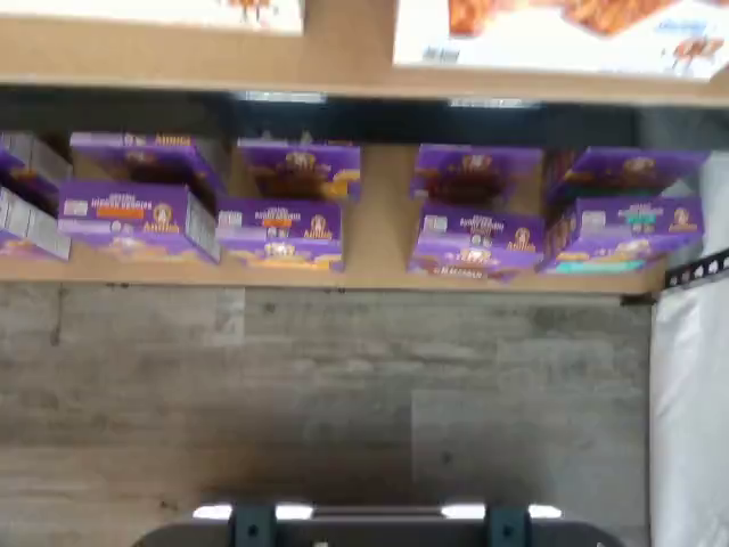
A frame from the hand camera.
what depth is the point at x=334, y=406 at 99.3 cm
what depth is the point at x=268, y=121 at 34.3 cm
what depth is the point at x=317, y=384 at 99.7 cm
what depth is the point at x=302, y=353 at 100.3 cm
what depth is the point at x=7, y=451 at 97.8 cm
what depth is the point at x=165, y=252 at 84.9 cm
